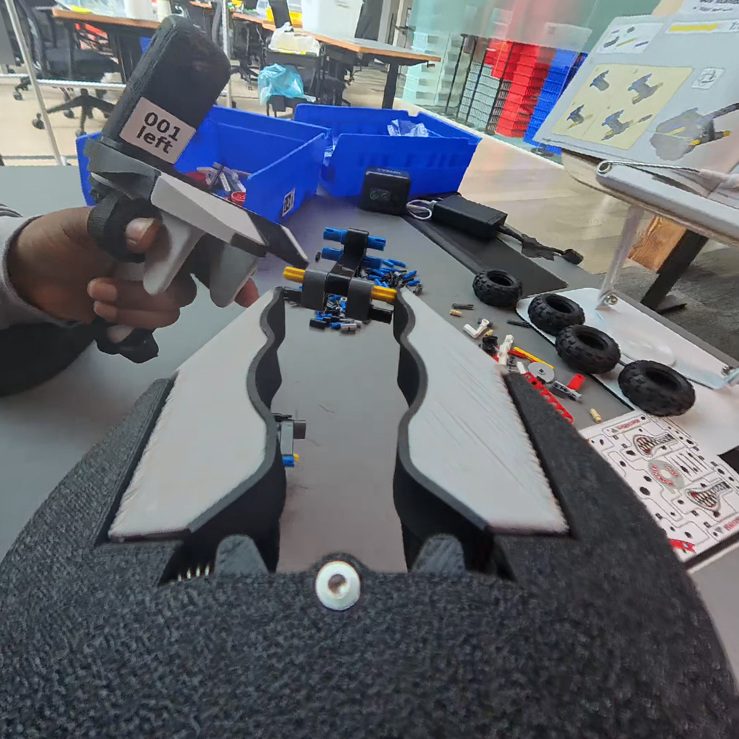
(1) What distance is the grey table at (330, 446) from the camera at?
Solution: Relative to the camera, the grey table at (330, 446) sits at a depth of 29.4 cm.
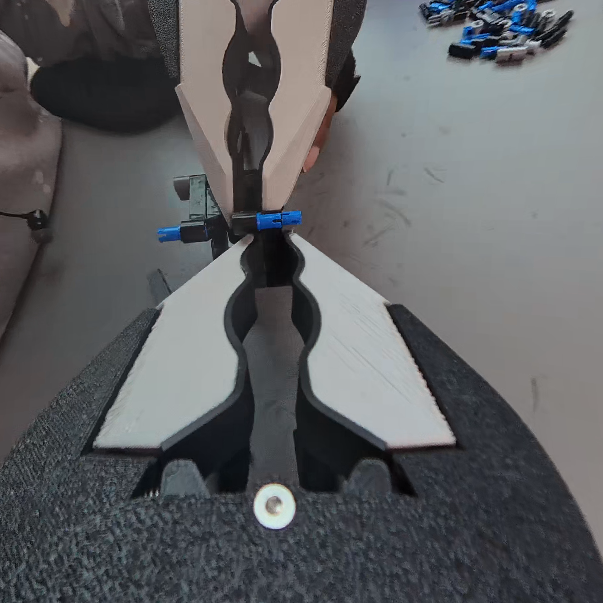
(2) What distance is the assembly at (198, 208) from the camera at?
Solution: Relative to the camera, the assembly at (198, 208) sits at a depth of 15.3 cm.
